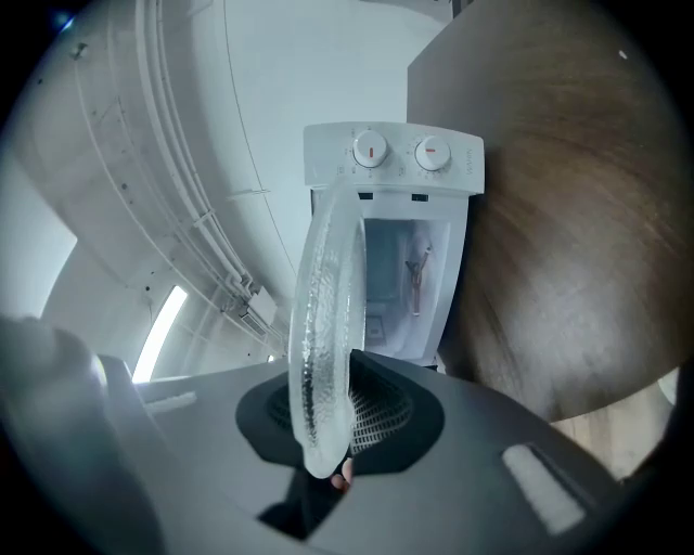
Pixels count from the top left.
(1) Point (395, 284) is how far from the camera in m? Digits only.
Solution: 0.54
(2) Between point (287, 209) and point (375, 179), which is nearer the lens?
Solution: point (375, 179)
(3) Ranking point (220, 280) and point (232, 196) by distance from the camera, which comes out farther?
Solution: point (220, 280)
(4) Could you estimate how far point (200, 321) is from the camera in m? Digits only.
Solution: 2.01
(5) Camera-to-point (241, 272) range in m? Digits only.
Solution: 2.31
(6) Tell me how far it is between point (232, 196) and point (200, 321). Measure in m. Digits only.
Solution: 1.96
